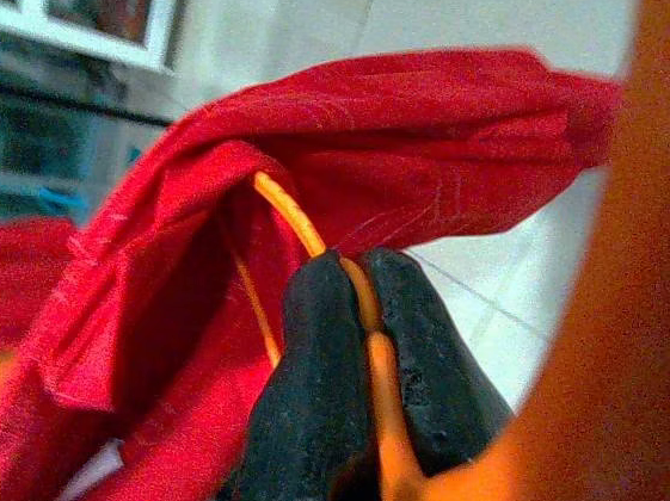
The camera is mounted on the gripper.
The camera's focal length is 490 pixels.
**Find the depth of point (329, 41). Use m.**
Close to 0.978 metres.

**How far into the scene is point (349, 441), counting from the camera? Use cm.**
Somewhere near 5.6 centimetres.

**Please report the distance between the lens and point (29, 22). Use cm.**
116.0 centimetres, roughly.

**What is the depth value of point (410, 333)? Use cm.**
The camera is 6.7 centimetres from point (410, 333).

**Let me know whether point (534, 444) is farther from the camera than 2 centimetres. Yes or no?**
yes

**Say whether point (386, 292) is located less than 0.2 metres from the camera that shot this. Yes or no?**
yes

